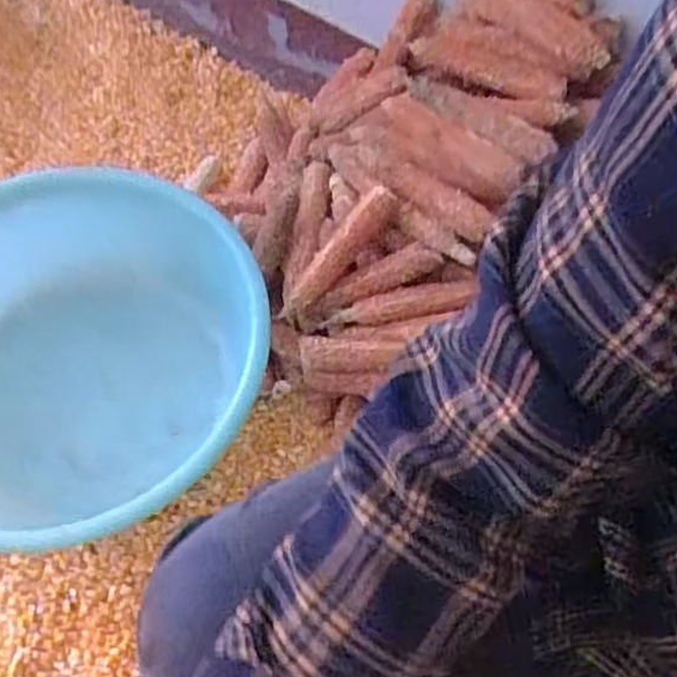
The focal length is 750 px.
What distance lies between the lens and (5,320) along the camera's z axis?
79.5 cm

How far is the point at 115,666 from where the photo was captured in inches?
26.42

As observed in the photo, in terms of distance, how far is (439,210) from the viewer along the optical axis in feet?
2.315

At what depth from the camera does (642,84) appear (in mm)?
216

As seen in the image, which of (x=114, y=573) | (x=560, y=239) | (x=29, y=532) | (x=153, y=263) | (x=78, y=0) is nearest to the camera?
(x=560, y=239)

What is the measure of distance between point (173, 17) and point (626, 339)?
0.770 metres

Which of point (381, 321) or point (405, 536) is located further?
point (381, 321)

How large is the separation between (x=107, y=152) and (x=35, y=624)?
1.693 feet

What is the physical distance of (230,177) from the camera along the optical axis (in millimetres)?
849

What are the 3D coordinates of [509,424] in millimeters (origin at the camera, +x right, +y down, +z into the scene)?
(62, 31, 272)

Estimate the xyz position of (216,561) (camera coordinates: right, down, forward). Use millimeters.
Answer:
(-61, 112, 368)

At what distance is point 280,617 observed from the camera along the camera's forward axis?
30.7 cm

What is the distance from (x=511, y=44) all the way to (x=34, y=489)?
60.2 cm

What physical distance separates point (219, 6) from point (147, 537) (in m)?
0.561

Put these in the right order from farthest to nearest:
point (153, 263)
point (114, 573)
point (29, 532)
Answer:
1. point (153, 263)
2. point (114, 573)
3. point (29, 532)

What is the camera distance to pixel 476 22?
0.640 metres

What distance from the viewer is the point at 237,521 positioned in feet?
1.247

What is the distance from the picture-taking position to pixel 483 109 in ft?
2.180

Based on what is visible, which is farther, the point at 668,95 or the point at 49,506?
the point at 49,506

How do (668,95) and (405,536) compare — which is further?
(405,536)

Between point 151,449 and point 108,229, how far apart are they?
23.0 cm

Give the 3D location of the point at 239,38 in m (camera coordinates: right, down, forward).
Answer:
(-0.110, -0.328, 0.854)

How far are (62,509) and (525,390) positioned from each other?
0.609 metres
